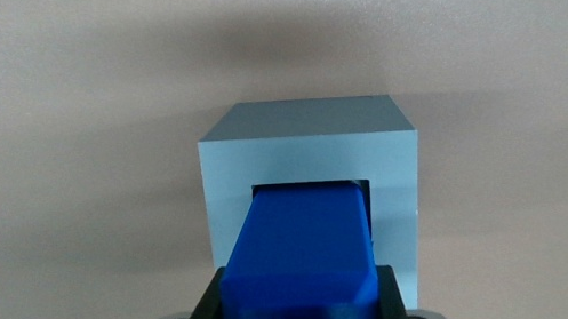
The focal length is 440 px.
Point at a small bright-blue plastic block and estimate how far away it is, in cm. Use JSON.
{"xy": [300, 293], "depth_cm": 12.6}
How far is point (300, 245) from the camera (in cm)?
14.6
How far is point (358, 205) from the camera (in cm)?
17.3
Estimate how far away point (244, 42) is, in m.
0.246
